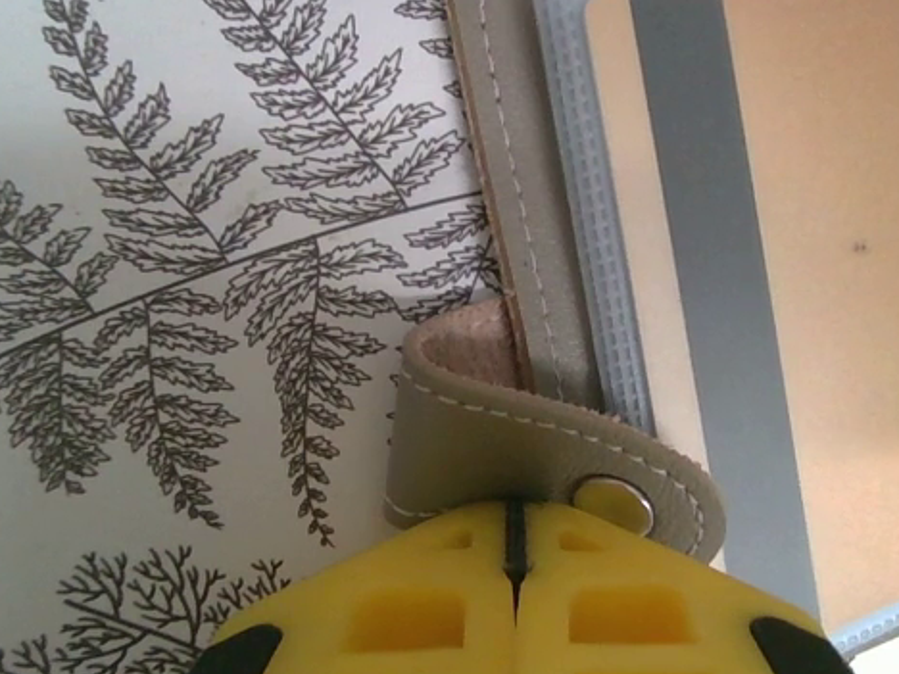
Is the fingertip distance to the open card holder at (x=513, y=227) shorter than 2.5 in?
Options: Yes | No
Yes
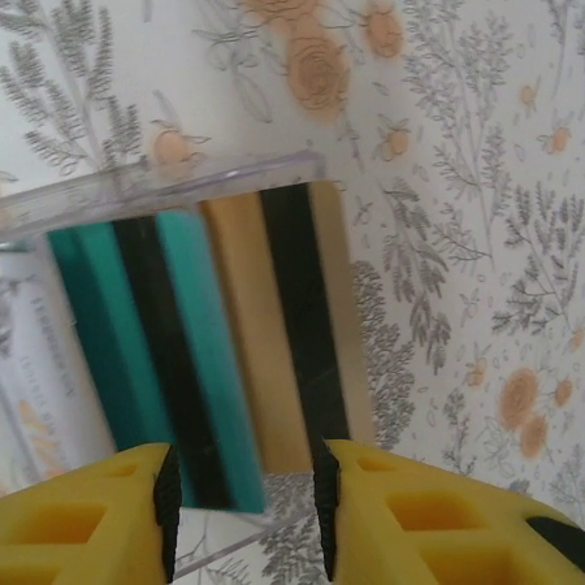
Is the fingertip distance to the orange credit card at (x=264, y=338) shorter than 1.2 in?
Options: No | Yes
No
